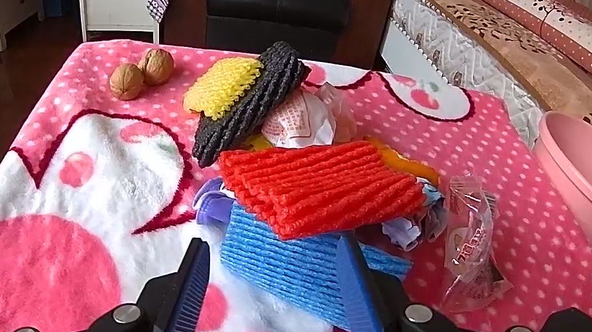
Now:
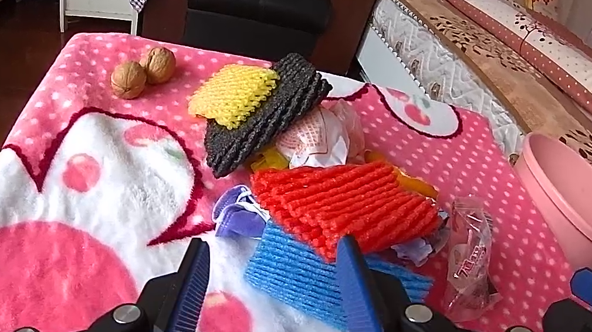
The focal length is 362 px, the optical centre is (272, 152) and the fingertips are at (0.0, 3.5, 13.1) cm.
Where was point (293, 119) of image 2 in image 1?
[271, 104]
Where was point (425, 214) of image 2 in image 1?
[403, 191]
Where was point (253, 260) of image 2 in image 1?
[226, 244]
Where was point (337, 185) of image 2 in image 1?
[308, 164]
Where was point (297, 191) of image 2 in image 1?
[261, 170]
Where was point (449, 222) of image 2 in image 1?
[446, 204]
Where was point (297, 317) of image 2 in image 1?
[277, 304]
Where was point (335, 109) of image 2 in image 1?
[320, 93]
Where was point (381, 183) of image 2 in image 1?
[361, 163]
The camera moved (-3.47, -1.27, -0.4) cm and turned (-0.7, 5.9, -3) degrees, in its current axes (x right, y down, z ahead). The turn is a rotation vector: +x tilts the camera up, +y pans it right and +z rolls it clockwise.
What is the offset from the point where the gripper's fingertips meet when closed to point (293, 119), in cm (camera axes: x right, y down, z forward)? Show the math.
Match in image 1: (271, 104)
Lens distortion: small
Without the rotation = (271, 104) rotated by (0.7, -5.9, 3) degrees = (236, 98)
Parallax in x = 236 − 293 = -57 px
Pixels from centre = 236 − 272 = -36 px
Depth = (focal length × move right − pixels from centre × move ahead) ÷ parallax = (362 × (-3.47) − (-36) × (-0.4)) ÷ (-57) = (-1256.14 − 14.4) ÷ (-57) = -1270.54 ÷ (-57) = 22.3 cm
Right of the camera = (x − centre x) × depth ÷ focal length = (293 − 272) × 22.3 ÷ 362 = 1.3 cm
Down from the camera = (y − centre y) × depth ÷ focal length = (119 − 152) × 22.3 ÷ 362 = -2.0 cm
Offset = (right, down, depth) − fingertips = (1.3, -2.0, 22.3) − (0.0, 3.5, 13.1) = (1.3, -5.5, 9.2) cm
Would closing now pinch that exact spot? no
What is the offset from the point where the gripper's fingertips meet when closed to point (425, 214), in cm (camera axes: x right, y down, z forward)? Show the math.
Match in image 1: (403, 191)
Lens distortion: too large to triangulate
Depth by eye ≈ 17.7 cm
Right of the camera ≈ 8.0 cm
Down from the camera ≈ 3.2 cm
Offset = (right, down, depth) − fingertips = (8.0, 3.2, 17.7) − (0.0, 3.5, 13.1) = (8.0, -0.3, 4.6) cm
Would closing now pinch that exact spot? no
